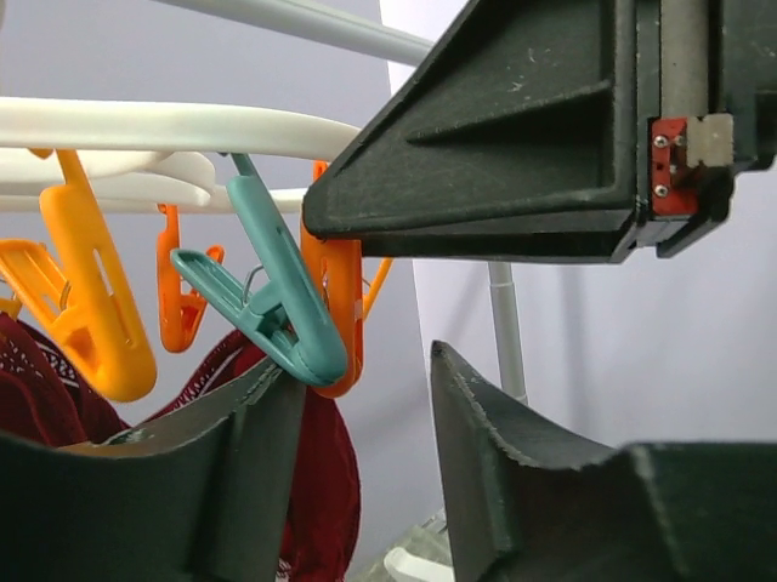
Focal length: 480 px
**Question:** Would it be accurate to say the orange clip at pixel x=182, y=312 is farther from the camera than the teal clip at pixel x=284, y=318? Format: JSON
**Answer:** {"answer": "yes"}

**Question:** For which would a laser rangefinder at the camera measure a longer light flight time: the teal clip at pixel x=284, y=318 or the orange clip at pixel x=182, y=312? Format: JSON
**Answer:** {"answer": "the orange clip"}

